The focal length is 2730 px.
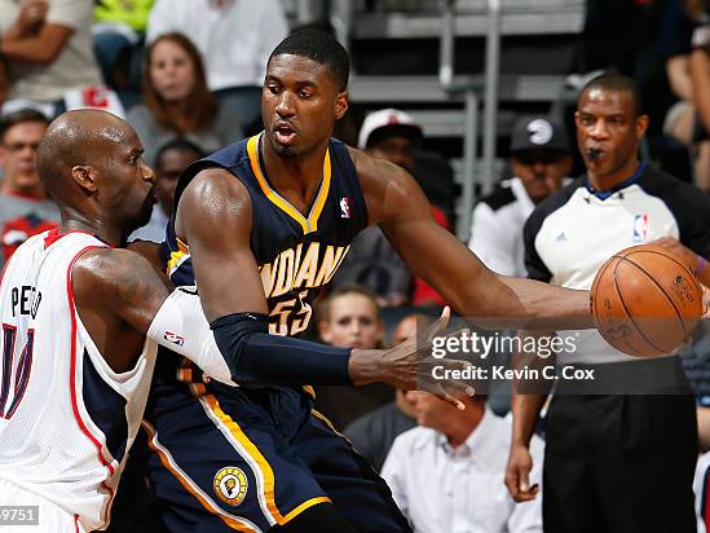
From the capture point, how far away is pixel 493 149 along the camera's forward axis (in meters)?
16.9

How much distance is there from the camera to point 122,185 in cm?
862

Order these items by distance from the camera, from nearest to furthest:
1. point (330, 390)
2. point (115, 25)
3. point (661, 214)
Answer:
point (661, 214)
point (330, 390)
point (115, 25)

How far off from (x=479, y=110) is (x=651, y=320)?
30.3ft

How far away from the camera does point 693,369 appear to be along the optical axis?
12.7 meters

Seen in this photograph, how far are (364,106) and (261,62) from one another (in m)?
1.45

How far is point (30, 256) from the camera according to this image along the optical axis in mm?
8410

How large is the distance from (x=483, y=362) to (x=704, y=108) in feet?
22.0

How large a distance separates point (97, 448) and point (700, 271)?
8.23 ft

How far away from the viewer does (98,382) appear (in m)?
8.23

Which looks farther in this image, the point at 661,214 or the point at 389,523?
the point at 661,214

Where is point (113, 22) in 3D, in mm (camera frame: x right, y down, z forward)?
(-1686, -1699, 19056)

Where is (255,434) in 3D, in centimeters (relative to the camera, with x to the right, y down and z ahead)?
(-31, 51, 838)

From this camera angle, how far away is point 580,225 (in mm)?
10559

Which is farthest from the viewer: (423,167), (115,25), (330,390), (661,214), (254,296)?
(115,25)

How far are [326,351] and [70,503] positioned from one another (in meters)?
1.04

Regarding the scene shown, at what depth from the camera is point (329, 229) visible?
8791mm

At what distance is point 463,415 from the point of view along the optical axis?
471 inches

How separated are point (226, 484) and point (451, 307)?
1456mm

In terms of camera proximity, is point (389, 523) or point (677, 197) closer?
point (389, 523)

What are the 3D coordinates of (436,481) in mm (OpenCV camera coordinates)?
(353, 934, 11867)

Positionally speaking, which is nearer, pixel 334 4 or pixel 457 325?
pixel 457 325

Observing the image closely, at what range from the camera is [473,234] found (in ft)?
45.5
